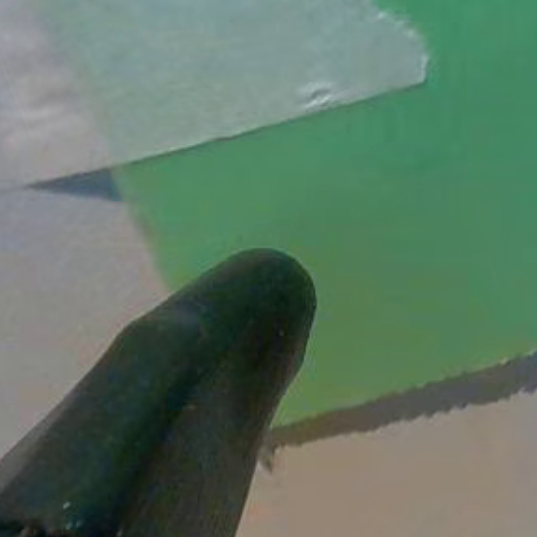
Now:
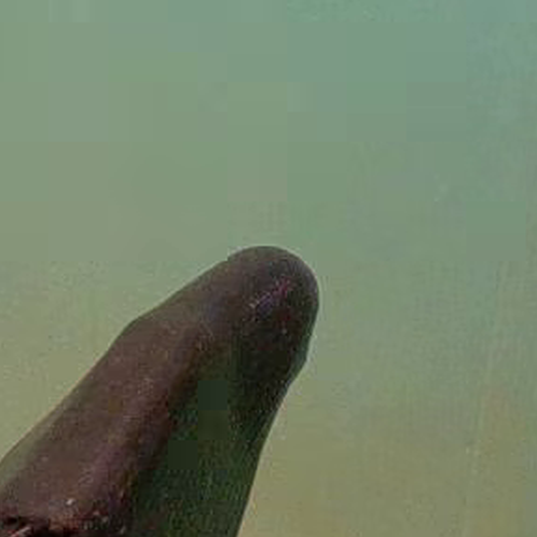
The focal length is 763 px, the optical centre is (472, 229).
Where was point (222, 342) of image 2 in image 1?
on the gripper
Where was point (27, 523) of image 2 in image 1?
on the gripper
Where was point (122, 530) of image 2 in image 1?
on the gripper
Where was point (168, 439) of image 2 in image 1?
on the gripper
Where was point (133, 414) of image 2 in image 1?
on the gripper
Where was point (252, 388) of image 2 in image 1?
on the gripper
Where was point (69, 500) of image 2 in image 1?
on the gripper
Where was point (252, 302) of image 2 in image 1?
on the gripper
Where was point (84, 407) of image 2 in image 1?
on the gripper
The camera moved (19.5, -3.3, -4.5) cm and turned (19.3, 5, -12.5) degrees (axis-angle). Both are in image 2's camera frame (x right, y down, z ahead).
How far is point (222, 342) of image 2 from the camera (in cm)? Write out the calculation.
Match in image 1: it moves with the camera, so can't triangulate
Estimated depth ≈ 7.6 cm
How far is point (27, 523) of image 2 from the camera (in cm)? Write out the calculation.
Match in image 1: it moves with the camera, so can't triangulate
Estimated depth ≈ 5.6 cm
